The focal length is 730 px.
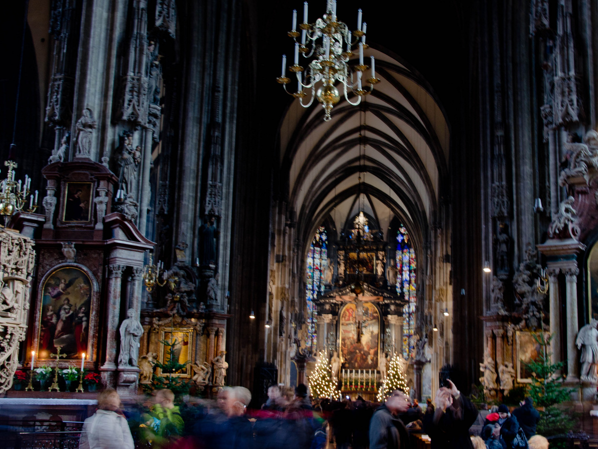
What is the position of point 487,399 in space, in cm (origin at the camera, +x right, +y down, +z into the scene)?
(501, 466, 1911)

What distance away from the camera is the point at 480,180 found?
81.4 feet

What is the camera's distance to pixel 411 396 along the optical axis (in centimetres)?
4628

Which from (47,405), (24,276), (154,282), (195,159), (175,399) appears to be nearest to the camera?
(24,276)

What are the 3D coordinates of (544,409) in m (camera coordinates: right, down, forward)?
(3.95, 2.97, 11.50)

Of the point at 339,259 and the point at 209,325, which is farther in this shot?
the point at 339,259

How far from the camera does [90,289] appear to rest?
481 inches

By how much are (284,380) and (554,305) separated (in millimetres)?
28970

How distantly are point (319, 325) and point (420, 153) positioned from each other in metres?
18.5

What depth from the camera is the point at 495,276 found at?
1999 cm

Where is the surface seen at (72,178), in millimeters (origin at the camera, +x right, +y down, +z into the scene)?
(-3814, -765, 12468)

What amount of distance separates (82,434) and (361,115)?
3692 cm

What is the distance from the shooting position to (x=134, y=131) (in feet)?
43.8

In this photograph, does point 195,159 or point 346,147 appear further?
point 346,147

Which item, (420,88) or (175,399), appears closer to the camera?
(175,399)

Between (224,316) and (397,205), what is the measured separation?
35006 millimetres

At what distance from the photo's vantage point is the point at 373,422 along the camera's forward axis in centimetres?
624

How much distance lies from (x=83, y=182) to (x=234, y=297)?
1162 cm

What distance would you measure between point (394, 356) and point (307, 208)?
43.1 feet

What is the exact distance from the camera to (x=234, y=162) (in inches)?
928

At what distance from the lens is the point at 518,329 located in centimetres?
1825

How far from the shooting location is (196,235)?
20.3 meters

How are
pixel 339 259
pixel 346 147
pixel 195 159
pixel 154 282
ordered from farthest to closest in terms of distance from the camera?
pixel 339 259, pixel 346 147, pixel 195 159, pixel 154 282
